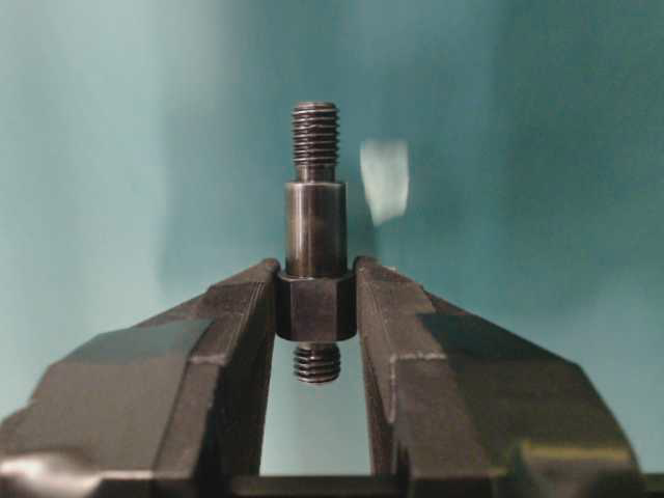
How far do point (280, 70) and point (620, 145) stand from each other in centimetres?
9.1

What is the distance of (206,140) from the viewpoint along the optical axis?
17.9 cm

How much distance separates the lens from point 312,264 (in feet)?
0.506

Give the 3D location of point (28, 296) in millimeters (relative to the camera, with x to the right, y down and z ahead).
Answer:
(-84, 11, 189)

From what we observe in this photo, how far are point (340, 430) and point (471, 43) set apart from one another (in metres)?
0.110

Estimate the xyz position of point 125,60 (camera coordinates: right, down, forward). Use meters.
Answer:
(-0.053, -0.052, 0.175)

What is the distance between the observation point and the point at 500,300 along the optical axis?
0.184m

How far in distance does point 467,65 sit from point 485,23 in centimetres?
1.1

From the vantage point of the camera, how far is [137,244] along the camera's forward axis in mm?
185

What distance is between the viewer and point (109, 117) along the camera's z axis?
0.178 metres

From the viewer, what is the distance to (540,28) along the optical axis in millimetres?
169

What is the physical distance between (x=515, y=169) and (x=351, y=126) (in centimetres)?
4.5

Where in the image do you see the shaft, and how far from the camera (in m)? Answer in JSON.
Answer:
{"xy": [316, 223], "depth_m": 0.154}

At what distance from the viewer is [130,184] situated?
0.182 metres

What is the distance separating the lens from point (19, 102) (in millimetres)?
179

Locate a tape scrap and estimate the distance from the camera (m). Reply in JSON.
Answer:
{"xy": [385, 178], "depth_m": 0.179}
